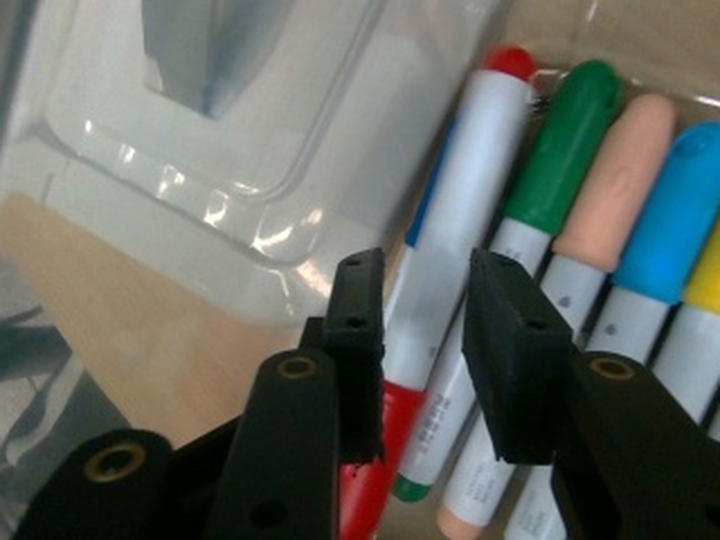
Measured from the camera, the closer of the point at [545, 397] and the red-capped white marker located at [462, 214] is the point at [545, 397].
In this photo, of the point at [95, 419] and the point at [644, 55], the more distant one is the point at [95, 419].
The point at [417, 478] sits 0.143 m from the camera.
